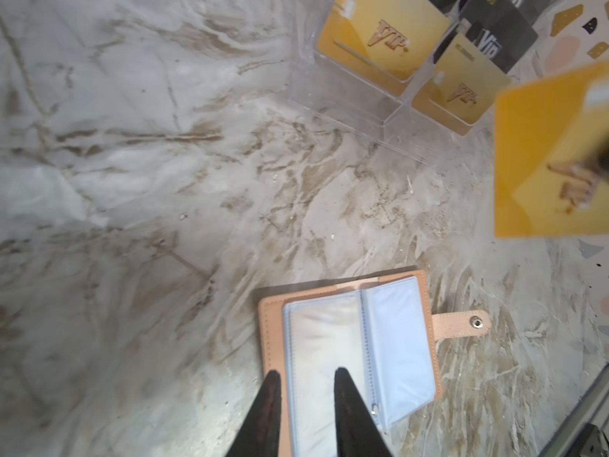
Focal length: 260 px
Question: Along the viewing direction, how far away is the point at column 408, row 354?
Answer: 20.0 centimeters

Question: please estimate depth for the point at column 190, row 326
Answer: 13.7 centimeters

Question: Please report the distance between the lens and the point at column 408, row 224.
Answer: 24.2 centimeters

